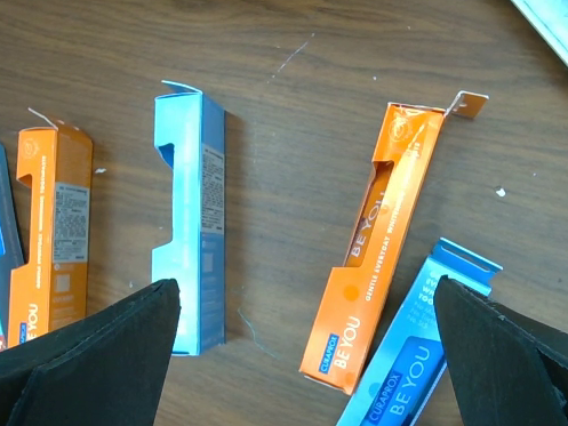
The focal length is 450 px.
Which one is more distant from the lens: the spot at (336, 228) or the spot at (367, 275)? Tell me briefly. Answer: Looks like the spot at (336, 228).
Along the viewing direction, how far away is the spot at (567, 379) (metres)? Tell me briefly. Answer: Close to 0.069 m.
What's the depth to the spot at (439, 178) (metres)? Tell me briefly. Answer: Somewhere near 0.267 m.
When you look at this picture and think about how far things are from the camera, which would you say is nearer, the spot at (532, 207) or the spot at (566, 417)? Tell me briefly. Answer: The spot at (566, 417), I think.
